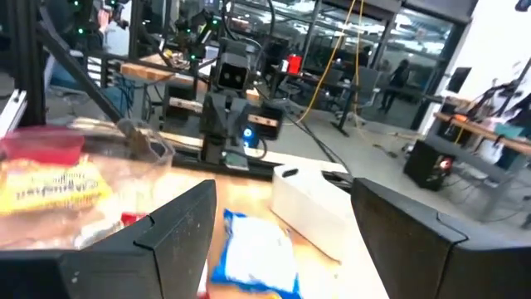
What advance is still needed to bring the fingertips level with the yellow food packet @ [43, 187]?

It's 0.209 m.

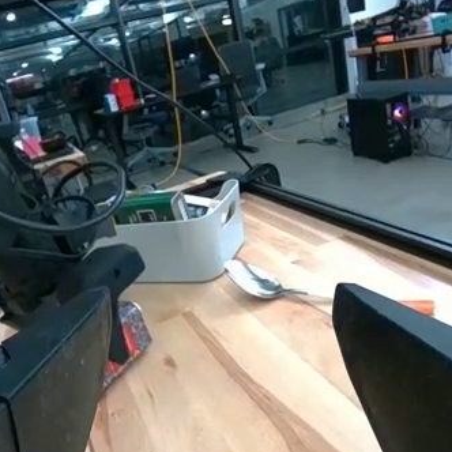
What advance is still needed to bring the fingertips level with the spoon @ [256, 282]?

It's 0.325 m.

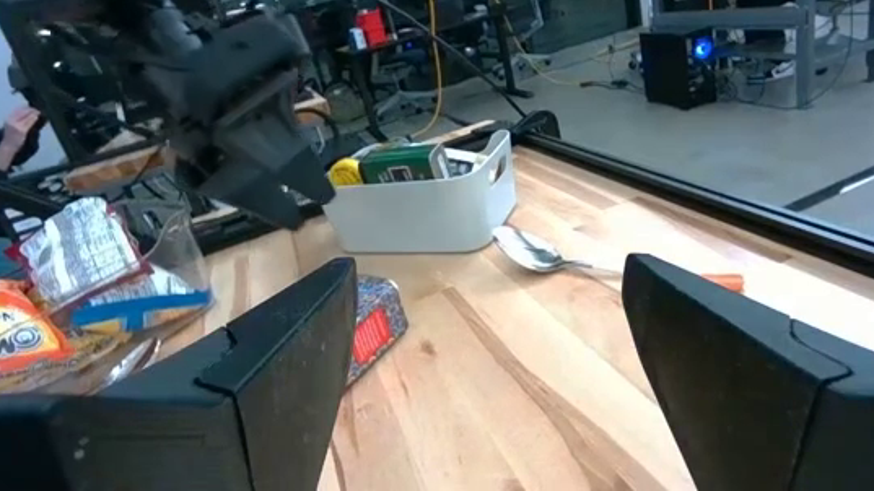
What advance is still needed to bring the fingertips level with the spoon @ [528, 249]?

It's 0.330 m.

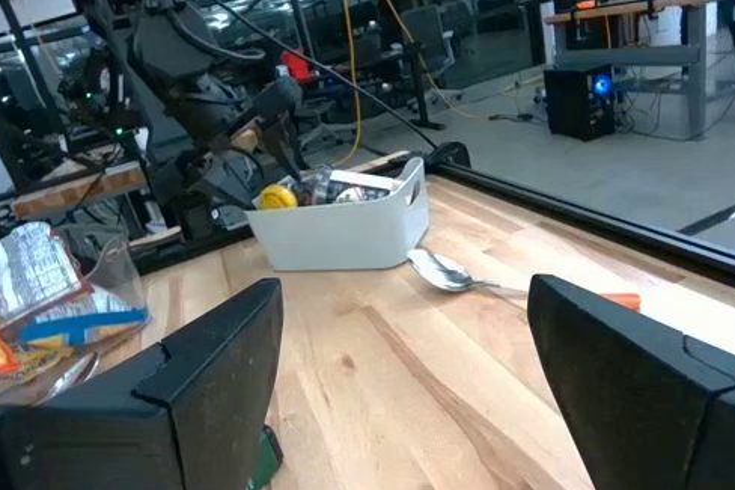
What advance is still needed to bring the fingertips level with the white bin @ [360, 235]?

It's 0.377 m.

